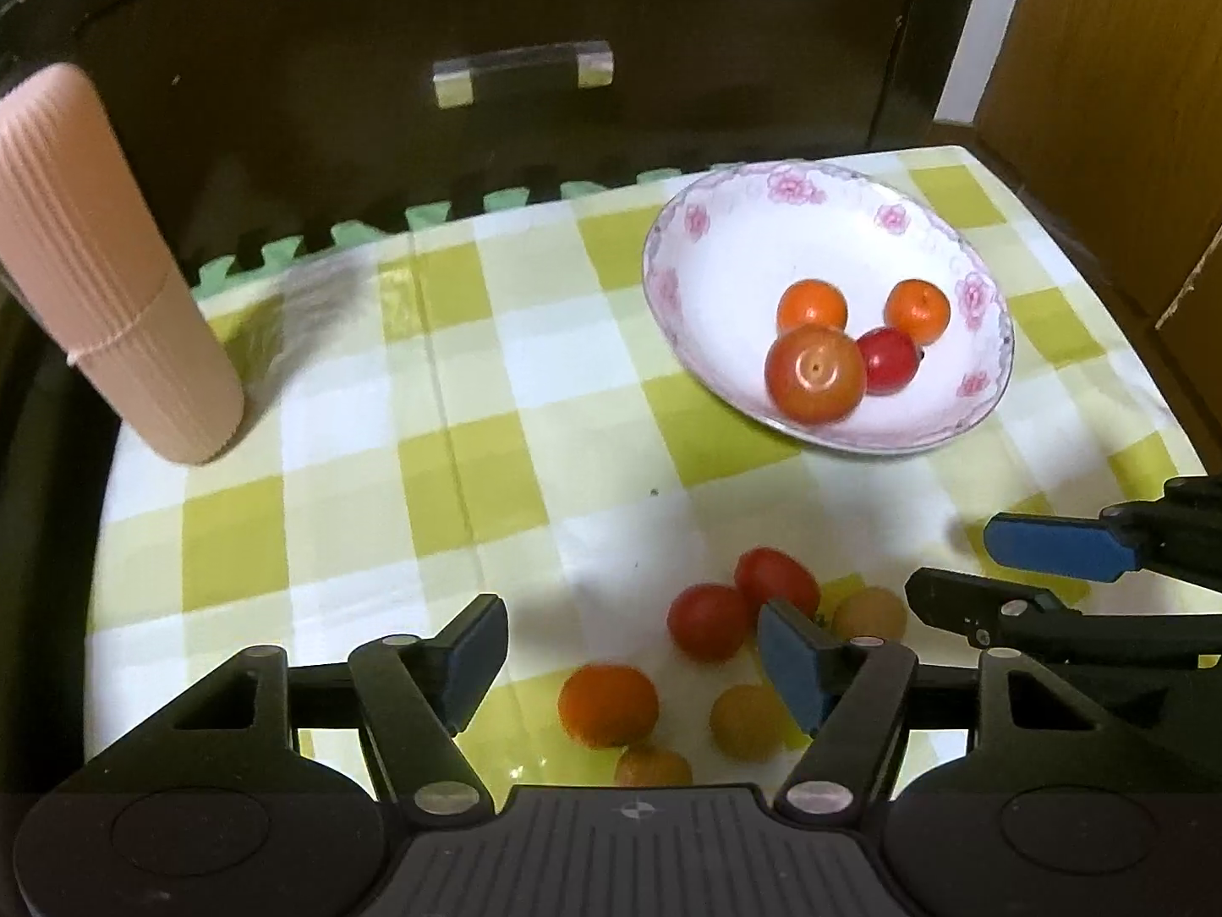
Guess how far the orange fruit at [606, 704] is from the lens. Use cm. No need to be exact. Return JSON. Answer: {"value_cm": 19}
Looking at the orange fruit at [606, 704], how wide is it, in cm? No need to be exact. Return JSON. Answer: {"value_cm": 3}
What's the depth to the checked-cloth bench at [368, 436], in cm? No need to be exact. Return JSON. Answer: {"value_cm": 26}
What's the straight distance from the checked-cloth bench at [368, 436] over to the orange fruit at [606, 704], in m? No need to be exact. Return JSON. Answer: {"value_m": 0.16}
